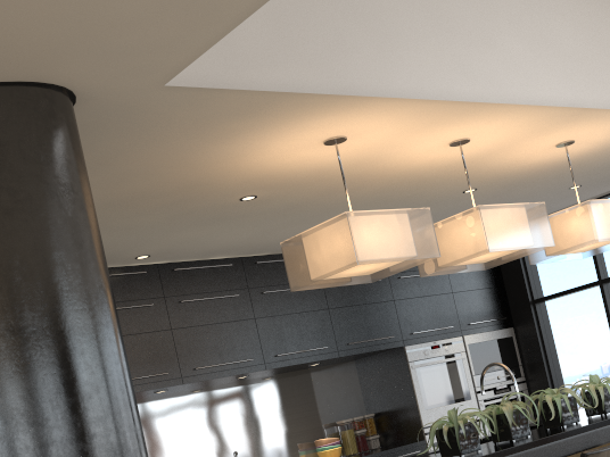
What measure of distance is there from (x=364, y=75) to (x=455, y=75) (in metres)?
0.59

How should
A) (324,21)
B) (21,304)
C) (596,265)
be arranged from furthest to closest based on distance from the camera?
(596,265) → (324,21) → (21,304)

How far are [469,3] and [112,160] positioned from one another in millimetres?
1930

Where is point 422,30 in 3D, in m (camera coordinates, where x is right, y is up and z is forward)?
(0.56, 0.93, 4.90)

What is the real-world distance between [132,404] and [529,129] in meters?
3.10

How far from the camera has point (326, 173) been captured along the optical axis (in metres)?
5.76

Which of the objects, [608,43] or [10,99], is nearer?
[10,99]

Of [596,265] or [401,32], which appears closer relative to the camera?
[401,32]

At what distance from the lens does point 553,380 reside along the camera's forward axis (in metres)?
9.03

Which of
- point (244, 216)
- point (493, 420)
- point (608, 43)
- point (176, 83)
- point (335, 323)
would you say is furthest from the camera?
point (335, 323)

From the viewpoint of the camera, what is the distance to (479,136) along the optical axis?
18.6 feet

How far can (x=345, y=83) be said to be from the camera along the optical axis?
4.50m

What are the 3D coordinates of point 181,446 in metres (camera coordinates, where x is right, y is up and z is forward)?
(-0.96, -1.68, 7.73)

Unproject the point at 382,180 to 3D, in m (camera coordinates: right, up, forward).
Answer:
(0.48, 0.29, 6.22)

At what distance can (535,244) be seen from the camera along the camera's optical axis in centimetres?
542

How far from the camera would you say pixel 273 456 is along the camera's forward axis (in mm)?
8182

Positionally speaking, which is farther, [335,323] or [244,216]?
[335,323]

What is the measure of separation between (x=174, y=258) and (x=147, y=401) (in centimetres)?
120

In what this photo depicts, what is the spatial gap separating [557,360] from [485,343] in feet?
2.29

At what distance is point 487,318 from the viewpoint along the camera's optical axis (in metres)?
9.12

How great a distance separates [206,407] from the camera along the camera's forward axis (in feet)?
26.1

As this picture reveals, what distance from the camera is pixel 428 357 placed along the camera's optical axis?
337 inches

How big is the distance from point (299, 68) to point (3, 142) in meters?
1.33
